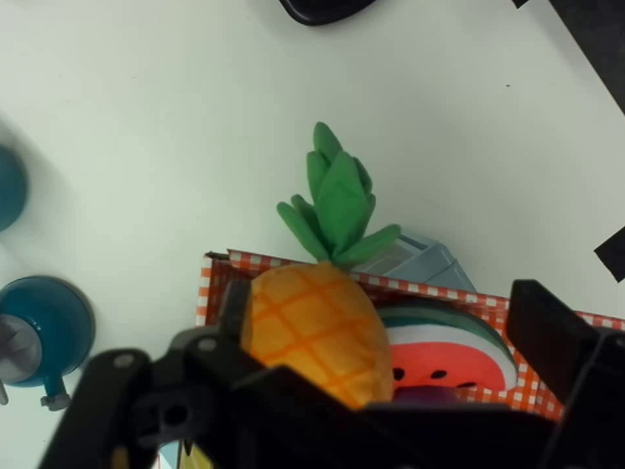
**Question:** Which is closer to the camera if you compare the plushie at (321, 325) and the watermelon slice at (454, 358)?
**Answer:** the plushie

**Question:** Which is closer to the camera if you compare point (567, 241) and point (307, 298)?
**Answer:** point (307, 298)

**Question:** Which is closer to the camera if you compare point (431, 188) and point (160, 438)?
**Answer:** point (160, 438)

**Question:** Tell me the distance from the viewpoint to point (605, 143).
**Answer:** 562 millimetres

